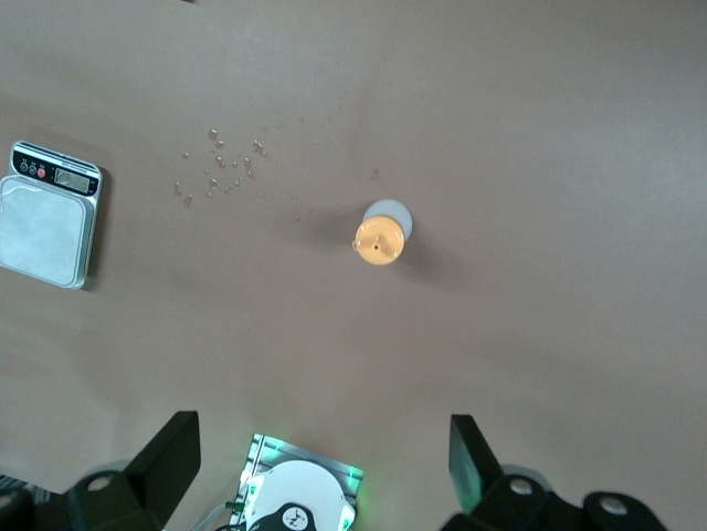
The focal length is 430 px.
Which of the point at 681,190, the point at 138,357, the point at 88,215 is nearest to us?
the point at 681,190

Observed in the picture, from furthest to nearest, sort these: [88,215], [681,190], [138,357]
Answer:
[138,357] > [88,215] > [681,190]

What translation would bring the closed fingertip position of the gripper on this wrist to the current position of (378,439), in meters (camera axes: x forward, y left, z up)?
(0.530, -0.047, -0.220)

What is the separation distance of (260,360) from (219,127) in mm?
361

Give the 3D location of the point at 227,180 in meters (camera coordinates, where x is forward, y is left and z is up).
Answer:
(0.632, 0.191, 0.128)

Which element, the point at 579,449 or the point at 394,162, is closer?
the point at 394,162

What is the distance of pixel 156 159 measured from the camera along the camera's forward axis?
25.13 inches

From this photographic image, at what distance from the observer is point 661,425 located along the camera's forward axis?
2.075 ft

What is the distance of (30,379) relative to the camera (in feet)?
2.457

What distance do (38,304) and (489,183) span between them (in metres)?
0.755

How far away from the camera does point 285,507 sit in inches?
24.79

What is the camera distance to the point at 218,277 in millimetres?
667

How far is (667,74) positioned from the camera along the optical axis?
536 mm

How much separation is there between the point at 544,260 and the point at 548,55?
10.61 inches

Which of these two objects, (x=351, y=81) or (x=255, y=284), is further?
(x=255, y=284)

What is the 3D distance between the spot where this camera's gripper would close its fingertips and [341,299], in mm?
487

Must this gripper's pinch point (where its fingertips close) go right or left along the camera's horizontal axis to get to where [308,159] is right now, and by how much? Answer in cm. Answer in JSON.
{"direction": "left", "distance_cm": 5.7}

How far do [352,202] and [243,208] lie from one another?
0.165 m

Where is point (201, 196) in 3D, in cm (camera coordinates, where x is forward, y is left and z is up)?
(64.2, 23.3, 10.7)

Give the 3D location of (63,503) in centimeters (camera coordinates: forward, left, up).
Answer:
(10.0, 6.9, -5.6)

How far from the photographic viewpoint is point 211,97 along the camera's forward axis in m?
0.609

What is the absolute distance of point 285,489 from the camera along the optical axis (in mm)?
667

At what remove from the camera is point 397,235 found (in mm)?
459

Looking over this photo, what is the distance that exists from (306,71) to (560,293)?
475 mm

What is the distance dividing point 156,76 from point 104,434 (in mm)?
611

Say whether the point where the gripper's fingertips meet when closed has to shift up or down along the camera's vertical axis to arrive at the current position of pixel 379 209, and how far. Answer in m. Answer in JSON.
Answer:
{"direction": "up", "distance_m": 0.138}
